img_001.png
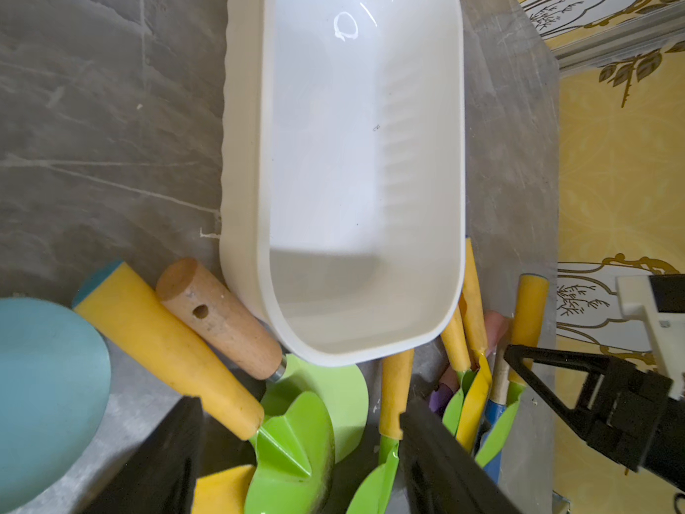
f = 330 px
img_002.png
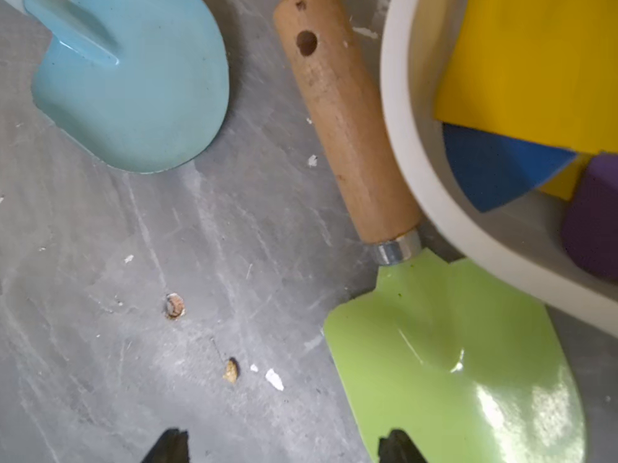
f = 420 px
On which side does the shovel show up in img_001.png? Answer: left
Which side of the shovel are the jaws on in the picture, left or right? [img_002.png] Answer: right
